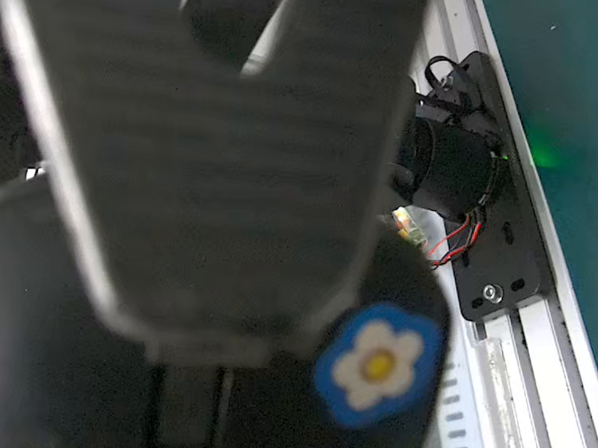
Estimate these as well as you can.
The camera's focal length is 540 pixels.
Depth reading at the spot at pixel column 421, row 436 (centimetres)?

Approximately 7.6 centimeters.

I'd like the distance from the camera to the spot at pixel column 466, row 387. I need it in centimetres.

The depth is 44.0 centimeters.

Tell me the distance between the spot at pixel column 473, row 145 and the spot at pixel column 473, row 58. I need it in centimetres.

Looks like 9.9 centimeters.

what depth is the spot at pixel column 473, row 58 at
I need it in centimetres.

Its depth is about 49.2 centimeters.

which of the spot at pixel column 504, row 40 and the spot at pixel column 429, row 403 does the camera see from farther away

Farther: the spot at pixel column 504, row 40

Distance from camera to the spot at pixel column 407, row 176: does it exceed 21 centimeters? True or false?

True

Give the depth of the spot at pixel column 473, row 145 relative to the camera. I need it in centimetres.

The depth is 42.8 centimeters.

